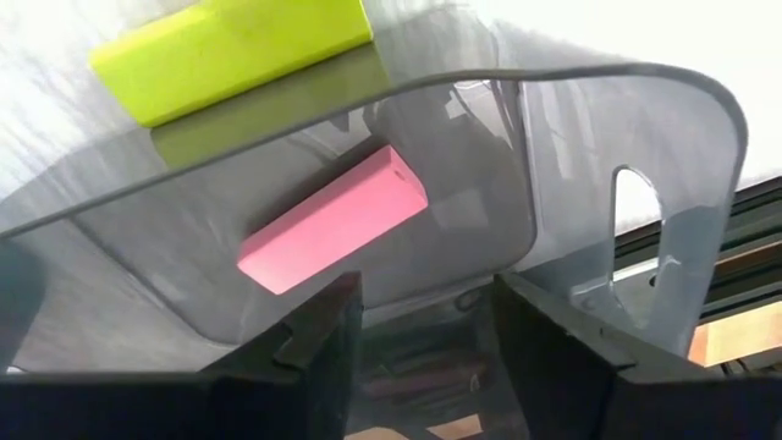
[request] If the lime block seen at [226, 50] were slid straight up to the top edge of the photo, would it still be in the right half?
[reply] no
[request] If the gripper closed right now aiming at the lime block seen at [226, 50], on which side of the lime block seen at [226, 50], from the camera's view, would the gripper close, right or left?
[reply] right
